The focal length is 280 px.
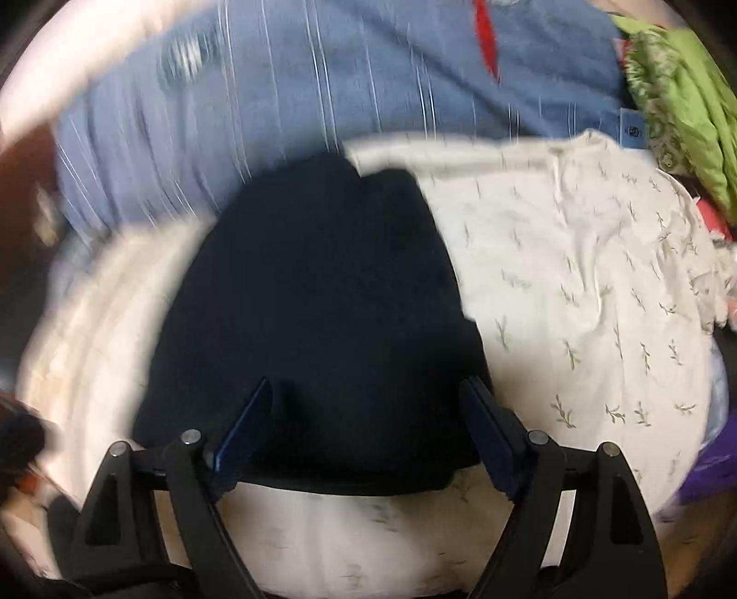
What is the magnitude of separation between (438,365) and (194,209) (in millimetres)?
521

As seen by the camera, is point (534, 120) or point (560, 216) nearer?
point (560, 216)

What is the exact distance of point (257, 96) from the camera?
350 millimetres

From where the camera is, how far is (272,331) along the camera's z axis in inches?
6.41

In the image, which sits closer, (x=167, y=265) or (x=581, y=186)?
(x=581, y=186)

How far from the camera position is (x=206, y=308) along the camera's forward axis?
18.6cm

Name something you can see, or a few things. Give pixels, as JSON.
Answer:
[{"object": "dark garment", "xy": [313, 295]}]

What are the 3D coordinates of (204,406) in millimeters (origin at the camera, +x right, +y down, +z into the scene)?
(-94, 60, 139)

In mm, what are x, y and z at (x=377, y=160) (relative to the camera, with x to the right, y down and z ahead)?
(19, -202, 363)

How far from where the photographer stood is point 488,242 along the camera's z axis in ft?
0.800

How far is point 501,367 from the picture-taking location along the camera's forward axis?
176mm

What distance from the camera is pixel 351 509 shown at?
0.143 meters

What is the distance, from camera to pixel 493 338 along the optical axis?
0.620 ft

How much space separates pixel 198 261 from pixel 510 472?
0.882ft

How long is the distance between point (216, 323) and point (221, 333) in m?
0.011

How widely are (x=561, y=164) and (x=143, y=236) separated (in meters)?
0.693

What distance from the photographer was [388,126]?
382 mm

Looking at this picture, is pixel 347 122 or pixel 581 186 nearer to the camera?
pixel 581 186
